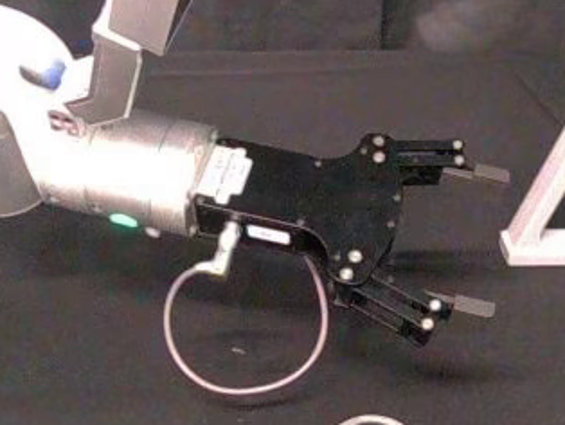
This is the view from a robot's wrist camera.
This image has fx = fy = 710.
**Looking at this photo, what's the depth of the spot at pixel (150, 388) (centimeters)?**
39.3

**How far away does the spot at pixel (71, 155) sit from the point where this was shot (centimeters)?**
33.9

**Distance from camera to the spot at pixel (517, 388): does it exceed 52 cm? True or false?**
False.

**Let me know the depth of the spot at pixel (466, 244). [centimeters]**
49.7

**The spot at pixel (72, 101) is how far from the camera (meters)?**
0.309

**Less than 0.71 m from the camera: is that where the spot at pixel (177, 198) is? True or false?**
True.

